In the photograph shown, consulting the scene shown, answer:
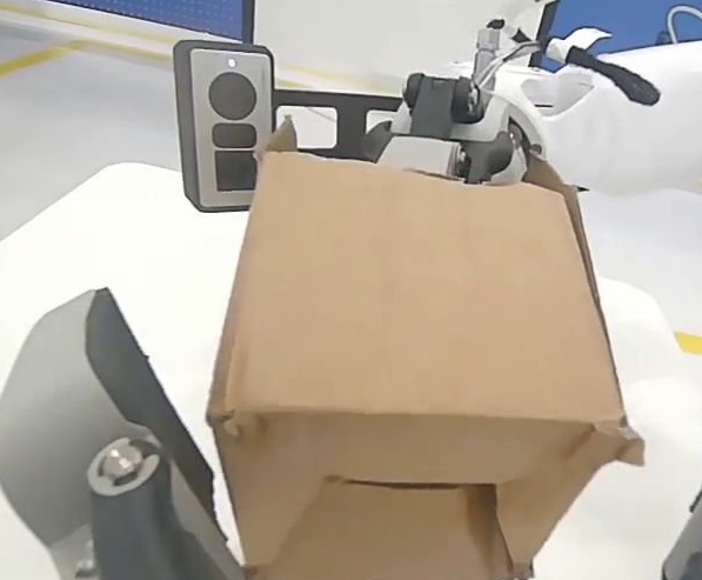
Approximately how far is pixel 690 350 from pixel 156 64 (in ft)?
8.927

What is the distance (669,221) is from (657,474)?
234.3cm

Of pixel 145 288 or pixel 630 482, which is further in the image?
pixel 145 288

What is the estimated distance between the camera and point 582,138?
0.268 meters

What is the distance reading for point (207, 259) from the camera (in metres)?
0.505

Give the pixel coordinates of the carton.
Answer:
[415, 330]

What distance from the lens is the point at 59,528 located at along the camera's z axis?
8.8cm

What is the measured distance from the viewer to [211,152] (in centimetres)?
23.1

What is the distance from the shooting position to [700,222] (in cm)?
236.8

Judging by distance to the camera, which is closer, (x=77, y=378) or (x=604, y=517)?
(x=77, y=378)

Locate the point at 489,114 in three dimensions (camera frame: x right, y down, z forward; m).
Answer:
(0.048, -0.061, 0.191)

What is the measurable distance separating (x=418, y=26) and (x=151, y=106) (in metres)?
1.288

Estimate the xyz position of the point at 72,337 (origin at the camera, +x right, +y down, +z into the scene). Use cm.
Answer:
(-4.5, 0.8, 10.0)

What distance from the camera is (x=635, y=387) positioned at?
447 mm

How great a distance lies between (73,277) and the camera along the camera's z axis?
0.457m

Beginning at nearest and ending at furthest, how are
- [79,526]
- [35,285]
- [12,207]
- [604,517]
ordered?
1. [79,526]
2. [604,517]
3. [35,285]
4. [12,207]

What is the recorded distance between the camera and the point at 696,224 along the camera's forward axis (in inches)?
92.13

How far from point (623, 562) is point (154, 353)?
33.1cm
